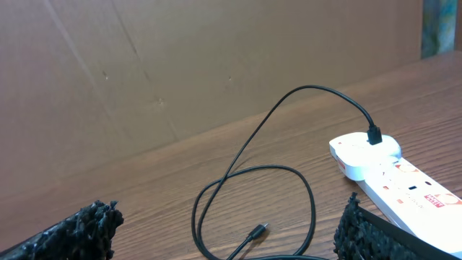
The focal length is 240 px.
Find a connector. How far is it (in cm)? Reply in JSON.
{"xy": [374, 133], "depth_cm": 28.7}
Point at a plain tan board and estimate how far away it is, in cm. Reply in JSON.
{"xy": [229, 51], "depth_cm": 56.9}
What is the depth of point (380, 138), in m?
0.287
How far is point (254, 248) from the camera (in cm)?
28.7
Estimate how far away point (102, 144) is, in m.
0.664
